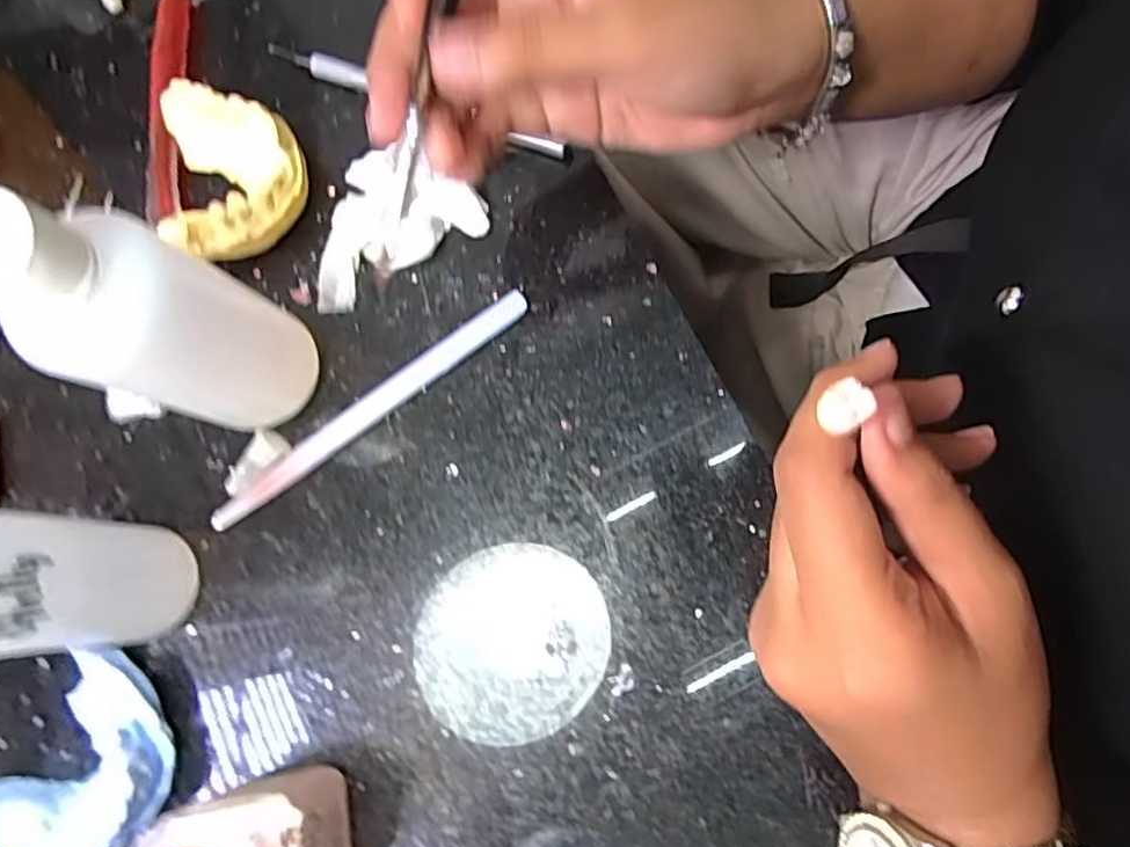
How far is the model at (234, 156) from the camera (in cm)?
27.2
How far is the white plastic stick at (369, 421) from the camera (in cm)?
26.4
